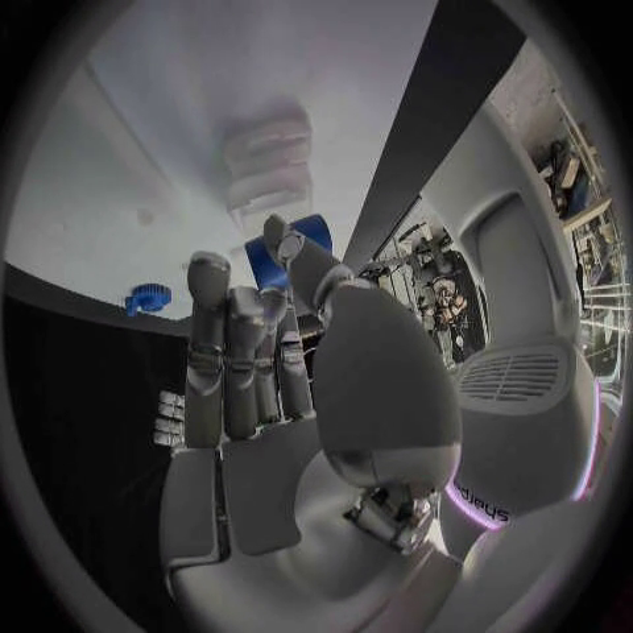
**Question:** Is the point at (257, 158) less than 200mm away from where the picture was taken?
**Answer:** yes

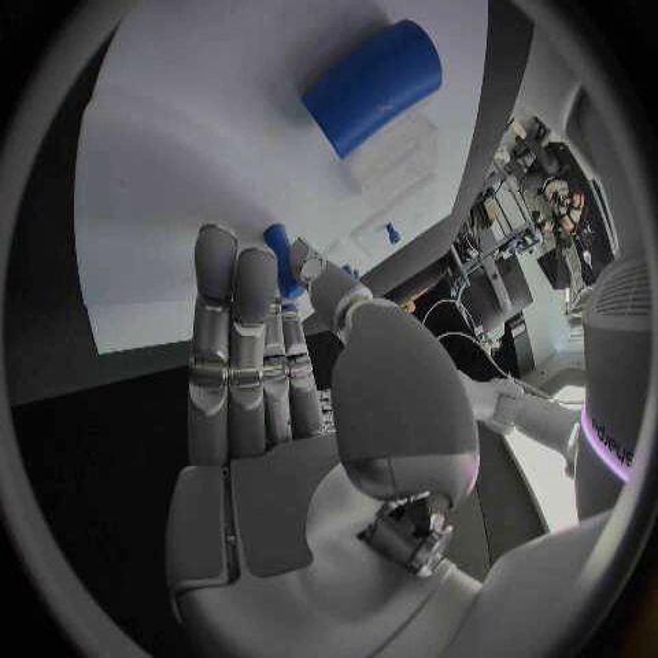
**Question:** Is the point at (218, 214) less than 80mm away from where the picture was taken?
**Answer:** no

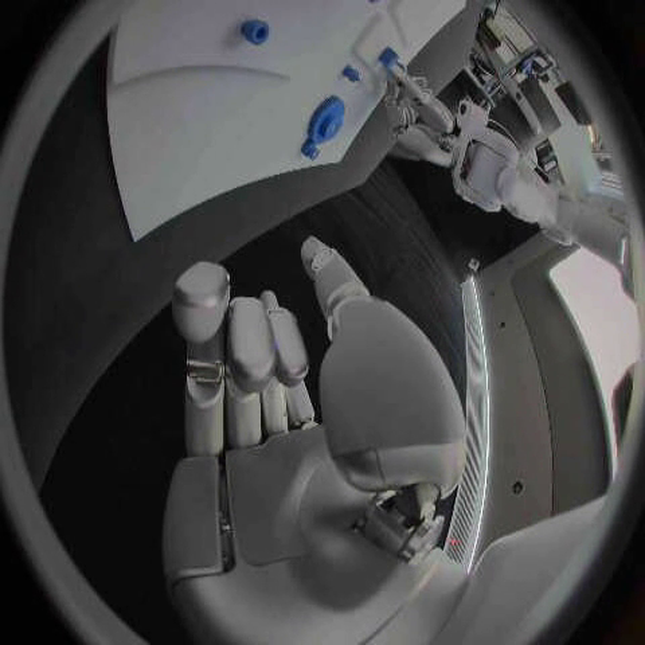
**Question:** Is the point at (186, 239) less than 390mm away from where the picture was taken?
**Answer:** yes

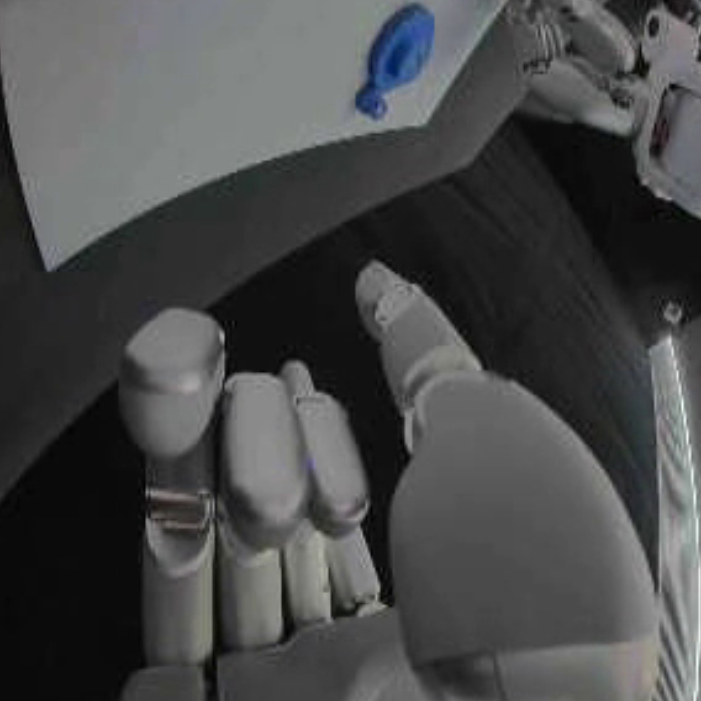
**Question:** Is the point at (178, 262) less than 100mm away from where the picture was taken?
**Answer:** no

